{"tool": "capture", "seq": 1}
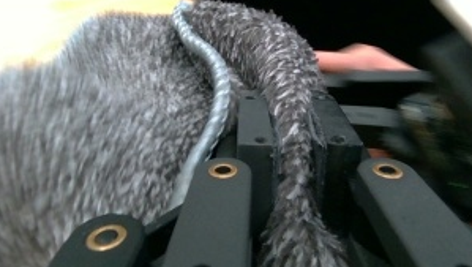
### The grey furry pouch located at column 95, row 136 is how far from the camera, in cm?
11.8 centimetres

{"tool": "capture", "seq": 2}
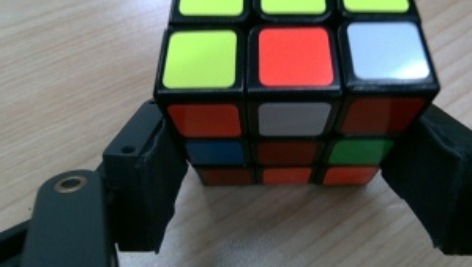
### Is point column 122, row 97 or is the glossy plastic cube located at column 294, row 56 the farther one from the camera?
point column 122, row 97

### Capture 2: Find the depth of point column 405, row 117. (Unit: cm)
6.6 centimetres

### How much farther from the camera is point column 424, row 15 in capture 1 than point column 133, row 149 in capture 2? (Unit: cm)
74.9 centimetres

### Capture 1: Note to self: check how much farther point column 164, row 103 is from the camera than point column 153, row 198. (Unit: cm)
2.7 centimetres

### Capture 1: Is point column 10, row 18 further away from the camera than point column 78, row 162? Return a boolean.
true

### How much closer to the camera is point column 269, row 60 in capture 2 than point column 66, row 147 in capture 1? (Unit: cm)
5.2 centimetres

